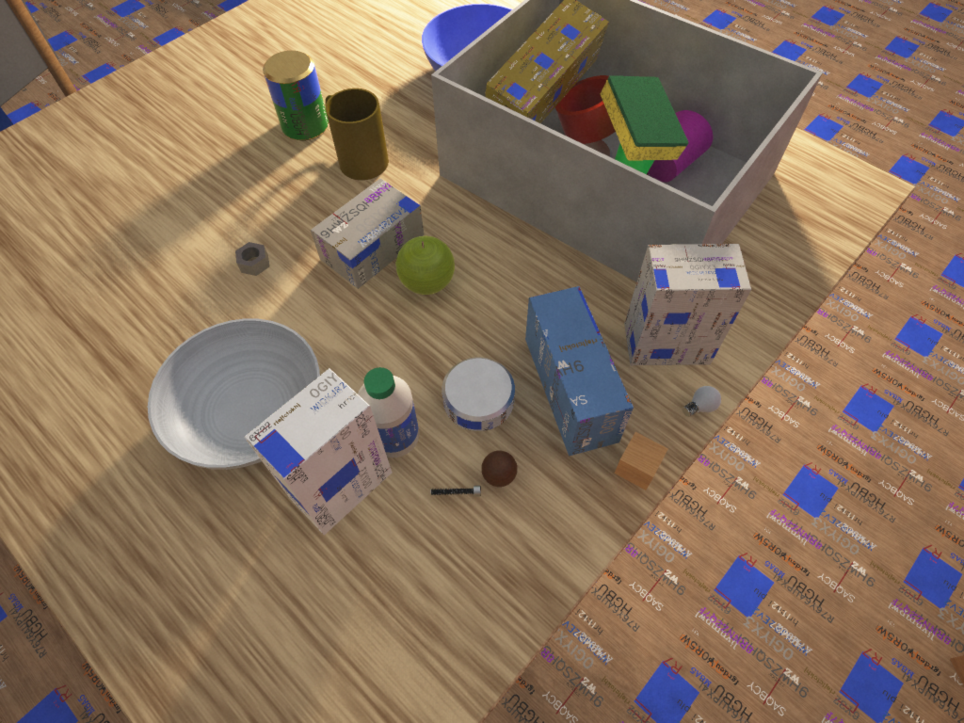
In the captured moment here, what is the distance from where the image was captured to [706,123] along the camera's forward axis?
95.2 cm

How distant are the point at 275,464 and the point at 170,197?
58.8 centimetres

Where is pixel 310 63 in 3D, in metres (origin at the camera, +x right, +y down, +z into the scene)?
(-0.249, -0.432, 0.967)

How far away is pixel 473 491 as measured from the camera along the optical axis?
733 mm

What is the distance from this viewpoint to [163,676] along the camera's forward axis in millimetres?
648

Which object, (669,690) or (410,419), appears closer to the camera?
(410,419)

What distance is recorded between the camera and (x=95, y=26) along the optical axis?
2590 mm

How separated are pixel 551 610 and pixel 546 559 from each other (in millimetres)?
51

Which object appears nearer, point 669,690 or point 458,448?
point 458,448

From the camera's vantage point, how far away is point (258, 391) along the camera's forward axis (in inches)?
31.77

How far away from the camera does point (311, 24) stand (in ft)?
3.948

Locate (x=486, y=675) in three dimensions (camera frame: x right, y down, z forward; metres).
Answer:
(0.004, 0.304, 0.646)

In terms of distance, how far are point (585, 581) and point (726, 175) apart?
640 mm

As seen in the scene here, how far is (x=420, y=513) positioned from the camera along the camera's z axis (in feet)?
2.396

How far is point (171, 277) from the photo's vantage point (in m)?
0.905

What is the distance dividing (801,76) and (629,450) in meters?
0.549

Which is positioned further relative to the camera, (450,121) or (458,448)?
(450,121)
